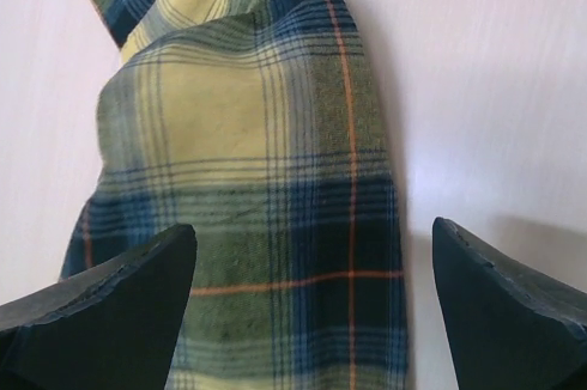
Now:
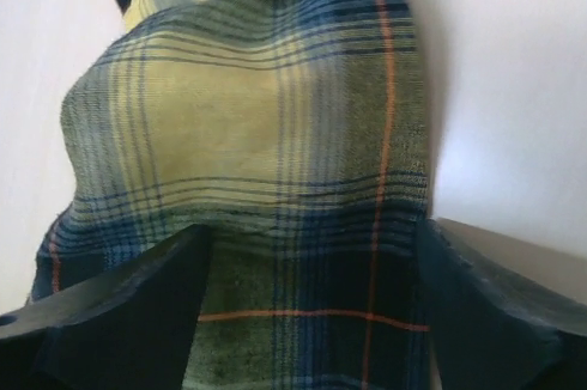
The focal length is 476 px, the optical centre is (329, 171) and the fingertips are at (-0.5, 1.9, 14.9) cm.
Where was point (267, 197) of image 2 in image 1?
[259, 173]
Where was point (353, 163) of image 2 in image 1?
[326, 138]
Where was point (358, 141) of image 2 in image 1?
[328, 120]
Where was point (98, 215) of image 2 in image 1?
[122, 188]
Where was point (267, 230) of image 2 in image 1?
[261, 205]
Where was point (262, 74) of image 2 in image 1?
[249, 72]
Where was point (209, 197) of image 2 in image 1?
[211, 180]
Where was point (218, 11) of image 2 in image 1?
[213, 30]
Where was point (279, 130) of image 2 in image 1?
[265, 112]
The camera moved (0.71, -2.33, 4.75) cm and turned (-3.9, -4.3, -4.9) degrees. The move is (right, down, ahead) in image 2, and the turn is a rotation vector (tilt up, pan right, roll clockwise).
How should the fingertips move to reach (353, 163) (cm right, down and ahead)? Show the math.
Same point in image 1: (326, 138)
Lens distortion: small
Without the rotation = (326, 138) rotated by (3.9, 4.3, 4.9) degrees = (366, 107)
Parallax in y = 107 - 163 = -56 px
Pixels from centre = 107 - 171 = -64 px
Depth = (focal length × move down - pixels from centre × move ahead) / parallax = (476 × (-2.33) - (-64) × 4.75) / (-56) = (-1109.08 - (-304)) / (-56) = -805.08 / (-56) = 14.4 cm
Right of the camera = (x - centre x) × depth / focal length = (353 - 329) × 14.4 / 476 = 0.7 cm
Down from the camera = (y - centre y) × depth / focal length = (163 - 171) × 14.4 / 476 = -0.2 cm
From the fingertips = (right, down, depth) - fingertips = (0.7, -0.2, 14.4) - (-0.5, 1.9, 14.9) = (1.2, -2.1, -0.5) cm
Would closing now pinch that exact spot? maybe
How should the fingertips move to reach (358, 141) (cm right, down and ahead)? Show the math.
Same point in image 1: (328, 120)
Lens distortion: small
Without the rotation = (328, 120) rotated by (3.9, 4.3, 4.9) degrees = (370, 88)
Parallax in y = 88 - 141 = -53 px
Pixels from centre = 88 - 171 = -83 px
Depth = (focal length × move down - pixels from centre × move ahead) / parallax = (476 × (-2.33) - (-83) × 4.75) / (-53) = (-1109.08 - (-394.25)) / (-53) = -714.83 / (-53) = 13.5 cm
Right of the camera = (x - centre x) × depth / focal length = (358 - 329) × 13.5 / 476 = 0.8 cm
Down from the camera = (y - centre y) × depth / focal length = (141 - 171) × 13.5 / 476 = -0.9 cm
From the fingertips = (right, down, depth) - fingertips = (0.8, -0.9, 13.5) - (-0.5, 1.9, 14.9) = (1.3, -2.8, -1.4) cm
Would closing now pinch that exact spot? no
